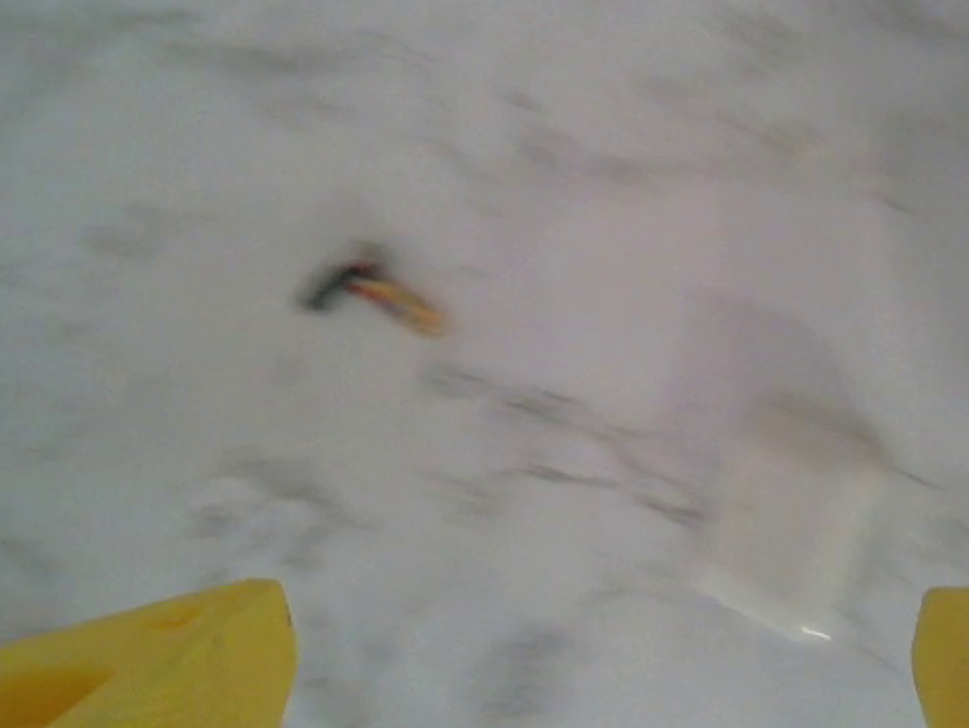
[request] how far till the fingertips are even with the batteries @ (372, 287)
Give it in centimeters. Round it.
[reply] Approx. 20 cm.
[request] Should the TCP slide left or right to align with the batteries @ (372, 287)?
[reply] Left.
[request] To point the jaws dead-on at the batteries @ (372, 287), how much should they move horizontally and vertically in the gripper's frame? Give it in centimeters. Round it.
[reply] 9 cm left, then 4 cm down.
